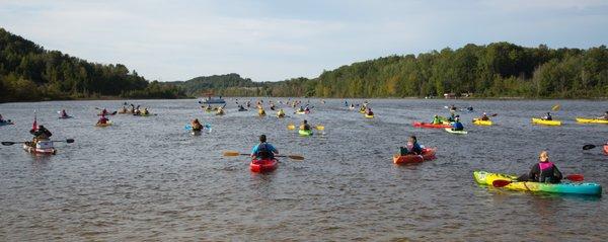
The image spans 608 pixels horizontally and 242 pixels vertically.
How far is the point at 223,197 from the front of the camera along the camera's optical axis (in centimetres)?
2145

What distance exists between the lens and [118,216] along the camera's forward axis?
18.3 meters

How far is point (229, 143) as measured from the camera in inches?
1753

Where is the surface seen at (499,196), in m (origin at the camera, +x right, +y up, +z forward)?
(7.18, -2.80, 21.53)

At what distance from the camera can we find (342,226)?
1719 cm

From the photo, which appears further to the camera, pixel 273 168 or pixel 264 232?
pixel 273 168

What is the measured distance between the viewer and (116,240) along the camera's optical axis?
15477mm

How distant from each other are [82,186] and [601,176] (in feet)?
74.2

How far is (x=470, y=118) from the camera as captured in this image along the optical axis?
7888 cm

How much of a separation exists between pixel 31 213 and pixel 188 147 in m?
22.2

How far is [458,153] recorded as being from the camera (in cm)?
3622

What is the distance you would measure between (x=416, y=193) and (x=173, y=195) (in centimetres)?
918

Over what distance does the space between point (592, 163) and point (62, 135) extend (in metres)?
43.5

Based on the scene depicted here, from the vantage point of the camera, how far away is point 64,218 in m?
18.0

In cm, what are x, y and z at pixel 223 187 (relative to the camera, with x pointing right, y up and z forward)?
(-326, -271, 2367)

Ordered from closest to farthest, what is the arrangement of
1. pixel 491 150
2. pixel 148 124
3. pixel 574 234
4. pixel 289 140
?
pixel 574 234 < pixel 491 150 < pixel 289 140 < pixel 148 124

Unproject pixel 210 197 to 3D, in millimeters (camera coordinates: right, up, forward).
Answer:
(-3431, -2819, 21406)

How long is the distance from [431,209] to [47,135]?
25885mm

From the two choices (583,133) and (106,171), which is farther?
(583,133)

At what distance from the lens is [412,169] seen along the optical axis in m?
28.7

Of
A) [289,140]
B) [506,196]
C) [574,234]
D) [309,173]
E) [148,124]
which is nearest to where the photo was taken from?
[574,234]

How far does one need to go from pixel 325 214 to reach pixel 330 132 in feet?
121

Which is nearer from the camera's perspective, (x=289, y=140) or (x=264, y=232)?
(x=264, y=232)
